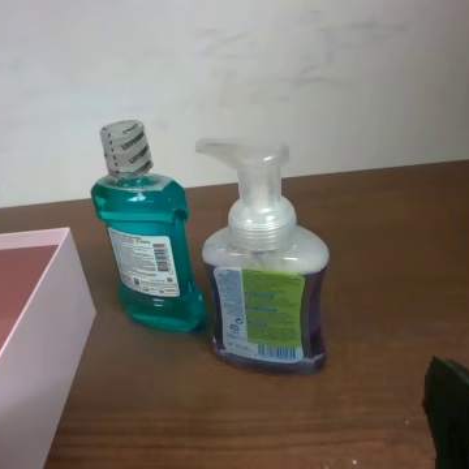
(1) Does the left side of the frame lie nearer to the teal bottle at pixel 138,197 than the right side does?
A) no
B) yes
Solution: B
(2) In standard image coordinates, is the x value of the teal bottle at pixel 138,197 less than half the image width?
A) no
B) yes
Solution: B
(3) Would a sideways shift to the camera's right take the gripper toward or away from the small white bottle at pixel 266,255?
A) toward
B) away from
Solution: A
